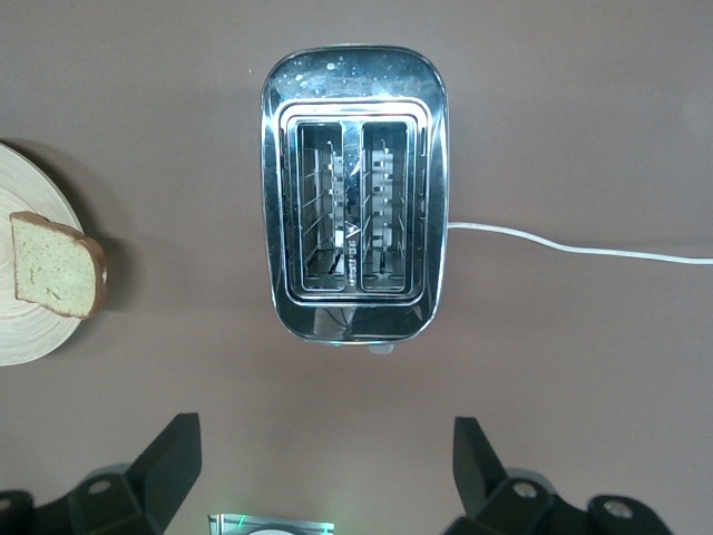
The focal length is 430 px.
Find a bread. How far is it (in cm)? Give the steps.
Location: (60, 264)
Edges: (57, 224), (57, 313)
Span in the image = 313 - 224 = 89 px
Physical span ≈ 11.3 cm
Distance from the camera = focal length · physical span / span in the image = 430 · 11.3 / 89 = 54.6 cm
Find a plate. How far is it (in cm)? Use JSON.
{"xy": [33, 331], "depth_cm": 57.8}
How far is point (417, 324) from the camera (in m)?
0.380
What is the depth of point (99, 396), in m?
0.628
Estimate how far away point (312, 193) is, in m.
0.410
